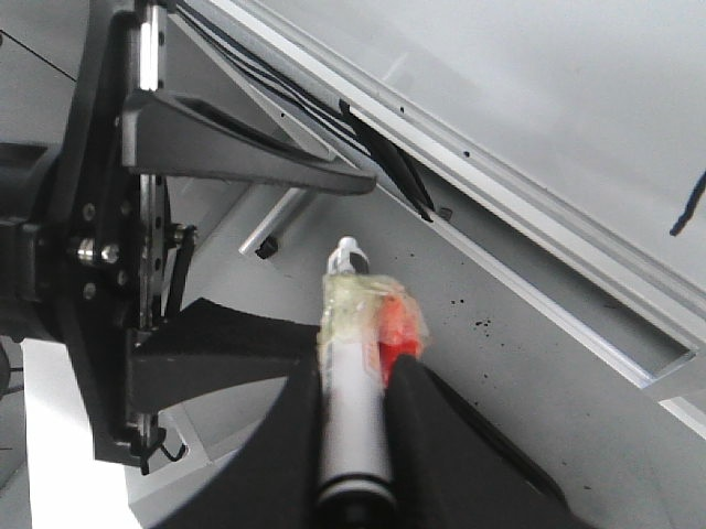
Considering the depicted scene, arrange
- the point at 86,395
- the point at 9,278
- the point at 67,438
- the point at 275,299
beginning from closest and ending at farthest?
the point at 9,278 < the point at 86,395 < the point at 67,438 < the point at 275,299

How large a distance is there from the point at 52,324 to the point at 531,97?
17.0 cm

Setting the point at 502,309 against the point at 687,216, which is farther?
the point at 502,309

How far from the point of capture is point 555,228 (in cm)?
29.2

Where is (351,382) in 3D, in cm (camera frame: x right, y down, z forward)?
(-0.1, 2.6, 10.6)

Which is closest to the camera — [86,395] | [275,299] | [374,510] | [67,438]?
[374,510]

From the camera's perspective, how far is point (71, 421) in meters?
0.507

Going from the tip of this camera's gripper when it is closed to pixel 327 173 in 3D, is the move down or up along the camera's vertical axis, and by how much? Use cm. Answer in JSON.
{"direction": "up", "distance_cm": 5.6}

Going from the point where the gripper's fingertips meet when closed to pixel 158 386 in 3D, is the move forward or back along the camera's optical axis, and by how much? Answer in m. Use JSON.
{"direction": "forward", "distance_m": 0.057}

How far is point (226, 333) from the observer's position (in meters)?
0.177

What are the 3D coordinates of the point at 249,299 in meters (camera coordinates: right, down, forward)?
(-0.273, 0.117, 1.371)

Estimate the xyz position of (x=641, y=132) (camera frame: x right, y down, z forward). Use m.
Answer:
(0.078, -0.033, 0.150)

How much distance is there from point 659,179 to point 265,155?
0.120m

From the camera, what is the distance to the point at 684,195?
0.163m

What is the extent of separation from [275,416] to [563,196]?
0.192m

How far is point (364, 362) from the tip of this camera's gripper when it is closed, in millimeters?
9

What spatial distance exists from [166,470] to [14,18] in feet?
2.472

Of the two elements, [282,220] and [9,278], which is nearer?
[9,278]

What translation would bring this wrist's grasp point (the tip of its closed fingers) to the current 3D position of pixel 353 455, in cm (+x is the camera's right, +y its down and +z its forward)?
(-0.1, 0.1, -2.9)

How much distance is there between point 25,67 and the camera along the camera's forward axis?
3.139ft

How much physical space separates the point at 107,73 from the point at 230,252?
1.305 meters

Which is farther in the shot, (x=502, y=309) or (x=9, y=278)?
(x=502, y=309)

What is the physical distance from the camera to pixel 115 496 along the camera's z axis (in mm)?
507

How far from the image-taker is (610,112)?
15.3 centimetres

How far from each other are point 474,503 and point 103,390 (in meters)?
0.151

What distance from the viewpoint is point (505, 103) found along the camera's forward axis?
0.652 feet

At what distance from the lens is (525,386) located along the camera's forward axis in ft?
3.485
